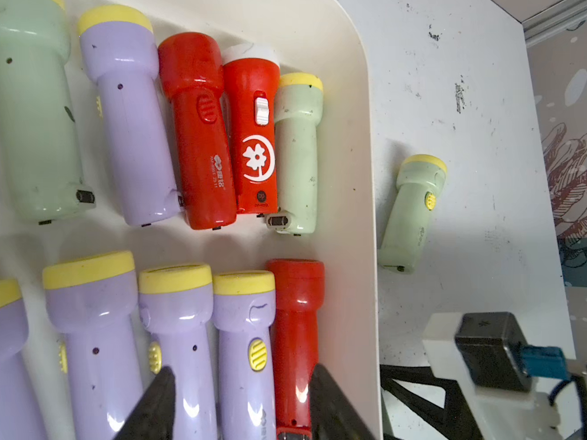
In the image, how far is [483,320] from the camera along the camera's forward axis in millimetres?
201

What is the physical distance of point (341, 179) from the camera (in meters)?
0.243

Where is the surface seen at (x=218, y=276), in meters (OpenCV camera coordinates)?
(-0.049, 0.035, 0.191)

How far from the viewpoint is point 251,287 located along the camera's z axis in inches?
7.42

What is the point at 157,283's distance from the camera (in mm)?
157

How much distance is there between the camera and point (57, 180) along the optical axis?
13.5 centimetres

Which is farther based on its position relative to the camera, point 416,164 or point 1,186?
point 416,164

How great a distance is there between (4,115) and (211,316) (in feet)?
0.512

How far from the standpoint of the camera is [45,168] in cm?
13.2

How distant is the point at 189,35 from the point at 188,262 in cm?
14.4

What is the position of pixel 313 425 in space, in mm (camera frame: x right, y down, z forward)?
(5, 58, 96)

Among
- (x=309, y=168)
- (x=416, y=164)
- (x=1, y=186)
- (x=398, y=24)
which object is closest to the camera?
(x=1, y=186)

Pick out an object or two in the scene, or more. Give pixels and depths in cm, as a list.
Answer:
- cream storage box [346,38]: 23.9 cm

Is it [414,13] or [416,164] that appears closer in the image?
[416,164]

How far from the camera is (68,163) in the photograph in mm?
140

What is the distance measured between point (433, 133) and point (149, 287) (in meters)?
0.416

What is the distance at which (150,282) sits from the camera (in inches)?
6.19

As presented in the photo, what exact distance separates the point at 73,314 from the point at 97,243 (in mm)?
54
